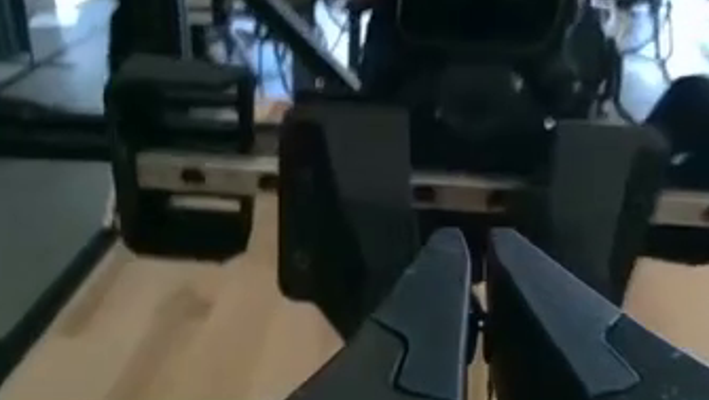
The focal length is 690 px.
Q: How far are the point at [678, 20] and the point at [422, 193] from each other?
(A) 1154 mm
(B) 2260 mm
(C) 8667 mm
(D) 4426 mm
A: (D) 4426 mm
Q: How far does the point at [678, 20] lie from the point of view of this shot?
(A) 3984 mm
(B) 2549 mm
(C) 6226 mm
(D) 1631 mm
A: (A) 3984 mm
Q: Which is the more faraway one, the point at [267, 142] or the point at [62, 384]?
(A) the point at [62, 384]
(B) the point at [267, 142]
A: (A) the point at [62, 384]
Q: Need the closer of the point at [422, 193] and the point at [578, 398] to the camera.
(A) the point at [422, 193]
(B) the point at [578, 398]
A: (B) the point at [578, 398]
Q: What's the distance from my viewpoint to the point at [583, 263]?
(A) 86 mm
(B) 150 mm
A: (B) 150 mm
